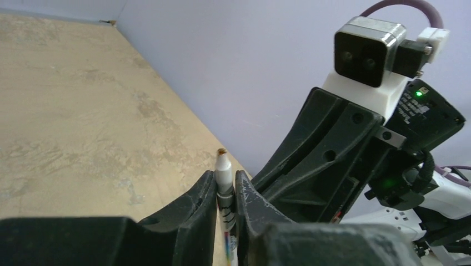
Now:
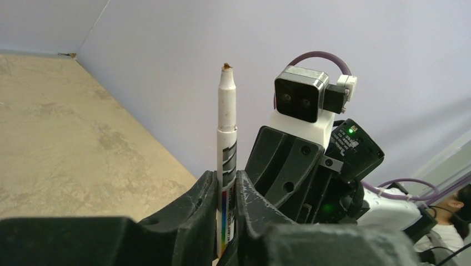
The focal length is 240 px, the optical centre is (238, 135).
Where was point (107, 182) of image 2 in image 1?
[146, 149]
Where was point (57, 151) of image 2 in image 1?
[101, 116]
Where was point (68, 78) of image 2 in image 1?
[109, 45]
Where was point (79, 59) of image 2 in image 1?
[119, 26]
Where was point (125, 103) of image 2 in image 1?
[162, 73]
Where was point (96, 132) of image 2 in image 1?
[136, 100]
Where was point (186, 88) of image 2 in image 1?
[223, 58]
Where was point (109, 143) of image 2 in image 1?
[147, 111]
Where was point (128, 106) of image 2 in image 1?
[164, 76]
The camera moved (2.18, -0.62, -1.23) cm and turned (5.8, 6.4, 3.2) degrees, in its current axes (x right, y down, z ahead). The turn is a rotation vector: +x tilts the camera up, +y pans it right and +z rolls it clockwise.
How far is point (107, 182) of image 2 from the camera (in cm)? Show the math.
In image 1: (146, 149)
Lens distortion: small
With the camera's turn undone = (146, 149) rotated by (-5.8, -6.4, -3.2) degrees = (114, 181)
Parallax in x = 114 - 107 = 7 px, too small to triangulate
Depth ≈ 49.2 cm
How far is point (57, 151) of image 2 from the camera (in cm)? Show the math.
In image 1: (101, 116)
Lens distortion: small
With the camera's turn undone = (101, 116) rotated by (-5.8, -6.4, -3.2) degrees = (63, 149)
Parallax in x = 63 - 57 = 6 px, too small to triangulate
Depth ≈ 46.0 cm
